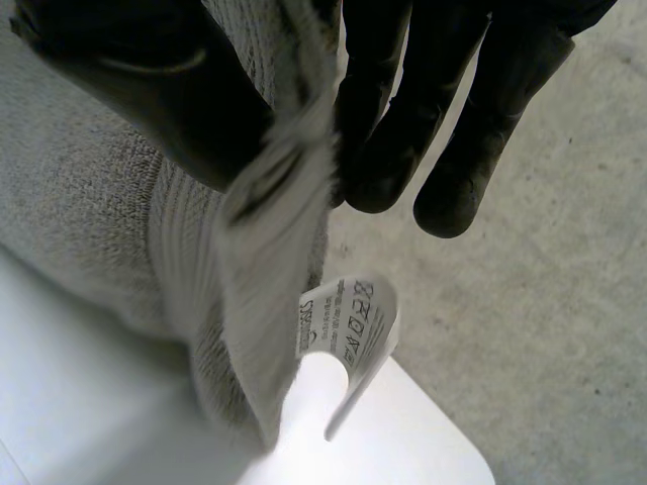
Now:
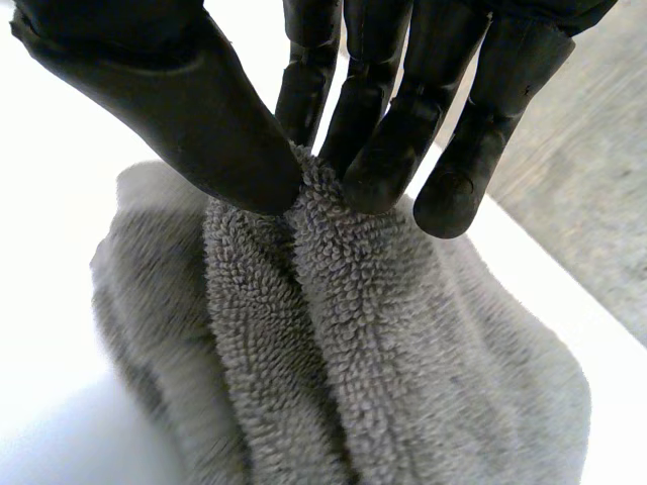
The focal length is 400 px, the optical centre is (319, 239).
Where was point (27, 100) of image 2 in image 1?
out of view
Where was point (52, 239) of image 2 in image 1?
out of view
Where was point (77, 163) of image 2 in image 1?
out of view
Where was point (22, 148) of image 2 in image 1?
out of view
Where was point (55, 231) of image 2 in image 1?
out of view
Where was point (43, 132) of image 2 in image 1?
out of view
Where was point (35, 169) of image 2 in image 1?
out of view
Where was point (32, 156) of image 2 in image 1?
out of view
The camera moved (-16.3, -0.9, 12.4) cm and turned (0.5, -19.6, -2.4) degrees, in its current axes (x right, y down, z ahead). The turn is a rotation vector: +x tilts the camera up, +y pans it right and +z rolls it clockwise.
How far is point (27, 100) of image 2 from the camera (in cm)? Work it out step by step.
Same point in image 1: out of view, so can't triangulate
Depth by eye ≈ 32.5 cm
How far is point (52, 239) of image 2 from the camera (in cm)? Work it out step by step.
Same point in image 1: out of view, so can't triangulate
Depth by eye ≈ 25.6 cm
